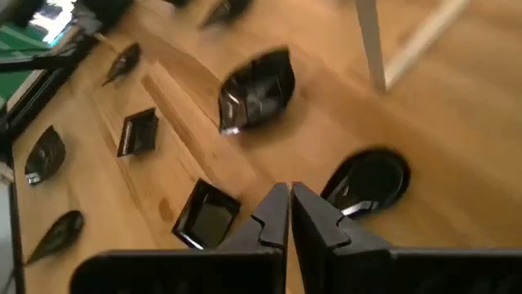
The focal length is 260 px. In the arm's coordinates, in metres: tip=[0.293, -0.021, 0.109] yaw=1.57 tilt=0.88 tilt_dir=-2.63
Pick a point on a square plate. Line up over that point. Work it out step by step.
Square plate: at (208, 214)
Where the gripper would land: (359, 221)
Gap right in the image ≈ -0.143 m
Gap up in the image ≈ 0.013 m
Image right, in the arm's axes = (cos(yaw), sin(yaw)) = (cos(1.57), sin(1.57)) = (0.001, 1.000)
Image up, in the arm's axes = (-sin(yaw), cos(yaw)) = (-1.000, 0.001)
Move = gap right · image right + gap up · image up = -0.143 · (0.001, 1.000) + 0.013 · (-1.000, 0.001) = (-0.013, -0.143) m
New position = tip + move = (0.293, -0.021) + (-0.013, -0.143) = (0.280, -0.164) m
Distance to move = √((-0.013)² + (-0.143)²) = 0.144 m
Lined up to begin with (within 0.02 m)? 0.144 ≥ 0.02, so no
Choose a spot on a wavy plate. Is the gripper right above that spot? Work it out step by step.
Wavy plate: at (256, 88)
Where the gripper would land: (359, 221)
Gap right in the image ≈ -0.080 m
Gap up in the image ≈ 0.135 m
Image right, in the arm's axes = (cos(yaw), sin(yaw)) = (cos(1.57), sin(1.57)) = (0.001, 1.000)
Image up, in the arm's axes = (-sin(yaw), cos(yaw)) = (-1.000, 0.001)
Move = gap right · image right + gap up · image up = -0.080 · (0.001, 1.000) + 0.135 · (-1.000, 0.001) = (-0.135, -0.080) m
New position = tip + move = (0.293, -0.021) + (-0.135, -0.080) = (0.158, -0.101) m
Distance to move = √((-0.135)² + (-0.080)²) = 0.157 m
Lined up (within 0.02 m)? 0.157 ≥ 0.02, so no
